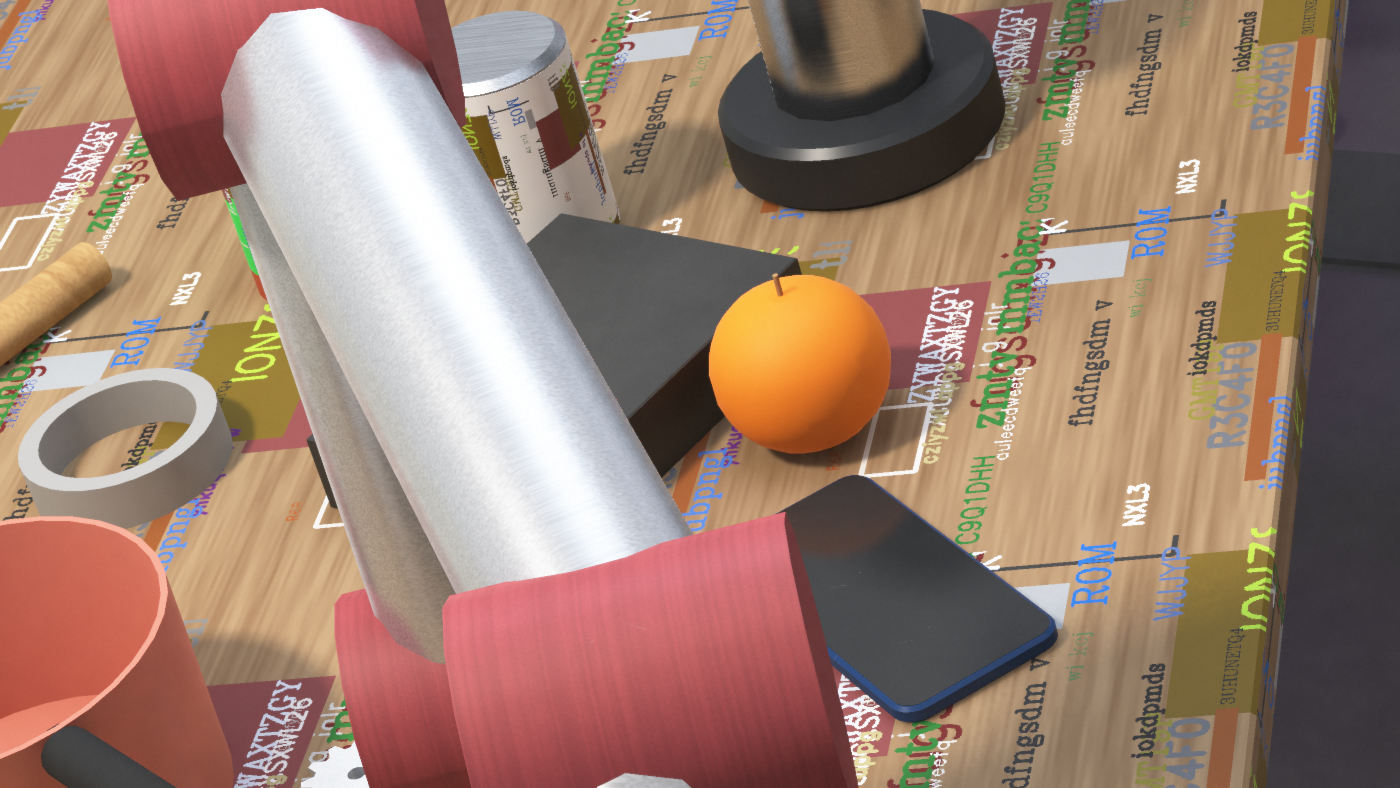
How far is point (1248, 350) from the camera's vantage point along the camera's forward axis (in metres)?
1.735

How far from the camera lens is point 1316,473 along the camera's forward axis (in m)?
2.968

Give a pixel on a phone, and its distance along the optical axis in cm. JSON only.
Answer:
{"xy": [908, 602], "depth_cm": 163.2}

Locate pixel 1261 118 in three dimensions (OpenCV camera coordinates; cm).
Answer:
(26.1, -12.8, 188.8)

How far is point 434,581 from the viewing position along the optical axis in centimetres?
136.2

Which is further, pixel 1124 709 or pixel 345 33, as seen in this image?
pixel 1124 709

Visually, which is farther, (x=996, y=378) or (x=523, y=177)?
(x=523, y=177)

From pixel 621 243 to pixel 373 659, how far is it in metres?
0.507

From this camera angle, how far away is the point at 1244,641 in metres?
1.572

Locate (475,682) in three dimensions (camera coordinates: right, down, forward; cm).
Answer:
(-5.9, 7.6, 106.1)

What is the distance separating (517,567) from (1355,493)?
6.262ft

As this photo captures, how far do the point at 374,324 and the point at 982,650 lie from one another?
1.579 feet

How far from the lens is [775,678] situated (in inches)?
41.37

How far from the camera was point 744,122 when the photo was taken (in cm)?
193.3

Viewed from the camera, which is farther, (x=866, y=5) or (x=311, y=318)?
(x=866, y=5)

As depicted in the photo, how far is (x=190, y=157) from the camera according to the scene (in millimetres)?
1281

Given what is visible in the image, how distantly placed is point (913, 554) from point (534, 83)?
1.121 ft

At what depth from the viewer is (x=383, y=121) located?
1.222 metres
